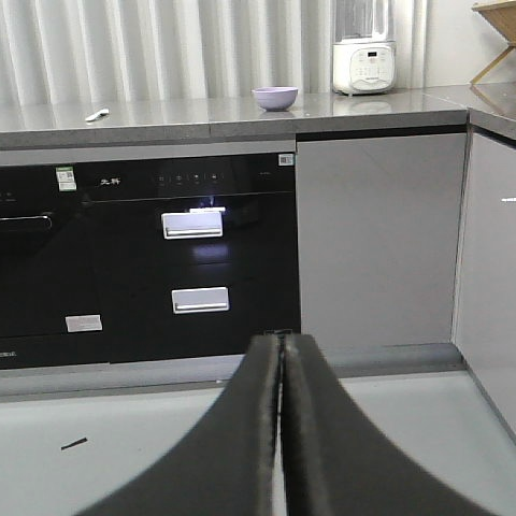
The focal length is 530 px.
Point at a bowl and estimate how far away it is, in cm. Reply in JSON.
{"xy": [277, 97], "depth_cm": 148.8}
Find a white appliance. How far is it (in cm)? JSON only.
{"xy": [363, 58], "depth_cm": 174.2}
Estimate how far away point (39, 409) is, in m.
1.63
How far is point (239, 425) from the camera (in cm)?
8.0
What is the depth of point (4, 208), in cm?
143.9
